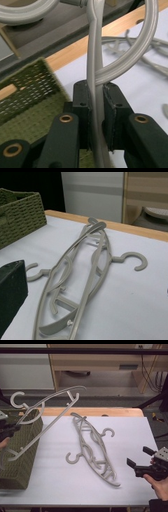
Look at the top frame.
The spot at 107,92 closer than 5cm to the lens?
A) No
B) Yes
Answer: A)
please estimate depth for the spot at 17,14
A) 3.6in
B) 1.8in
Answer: A)
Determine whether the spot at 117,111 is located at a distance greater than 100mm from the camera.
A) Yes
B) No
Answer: B)
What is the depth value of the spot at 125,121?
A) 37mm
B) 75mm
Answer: B)
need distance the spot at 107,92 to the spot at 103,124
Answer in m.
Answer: 0.018m.
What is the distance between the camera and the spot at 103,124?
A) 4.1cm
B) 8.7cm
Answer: B)
